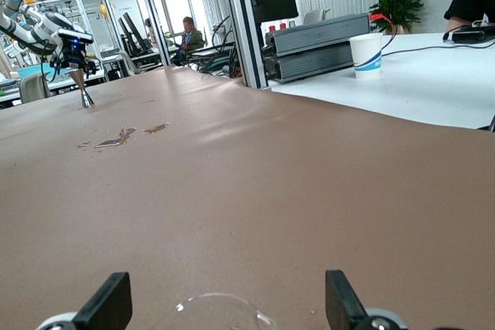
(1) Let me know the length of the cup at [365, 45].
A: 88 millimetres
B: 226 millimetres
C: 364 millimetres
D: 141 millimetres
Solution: A
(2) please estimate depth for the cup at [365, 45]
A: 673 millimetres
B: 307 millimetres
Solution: A
